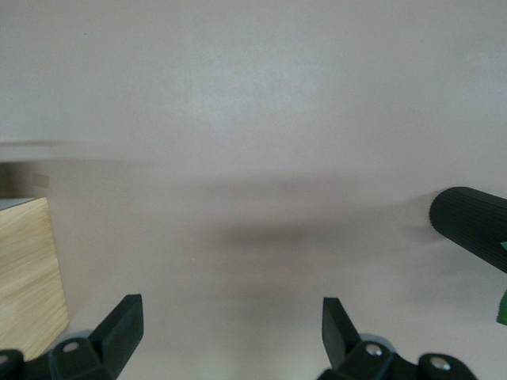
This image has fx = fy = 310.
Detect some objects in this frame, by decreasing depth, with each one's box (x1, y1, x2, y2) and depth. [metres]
1. light wooden block: [0, 198, 69, 360], 0.508 m
2. black cylinder: [429, 187, 507, 273], 0.435 m

